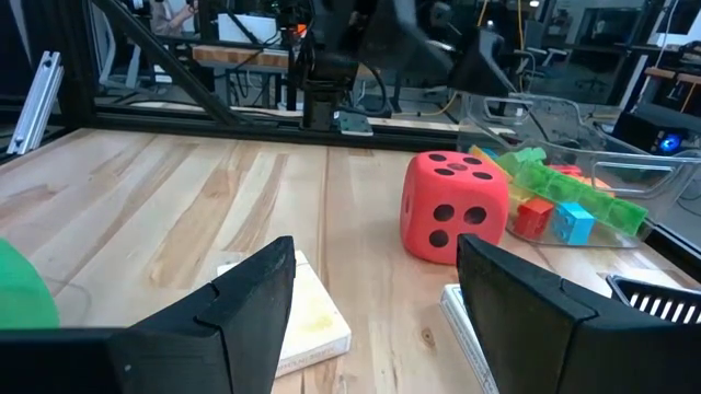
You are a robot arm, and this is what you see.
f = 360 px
The red die at (455, 206) closer than 40 cm to the lens? Yes or no?
=> yes
The orange card at (308, 319) closer than 14 cm to the lens? Yes or no?
=> no
Pixel (628, 35) closer than 600 cm to the lens? Yes or no?
=> yes
Pixel (671, 146) closer than 200 cm to the lens? Yes or no?
=> no
Pixel (363, 375) closer than 9 cm to the lens? Yes or no?
=> no
Pixel (245, 25) closer than 200 cm to the lens? Yes or no?
=> yes
